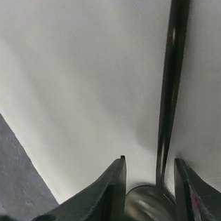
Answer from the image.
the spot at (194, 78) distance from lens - 118 millimeters
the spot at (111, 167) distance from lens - 131 millimeters
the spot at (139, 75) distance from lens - 139 millimeters
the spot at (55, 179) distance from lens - 271 millimeters
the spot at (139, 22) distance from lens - 126 millimeters
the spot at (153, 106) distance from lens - 142 millimeters
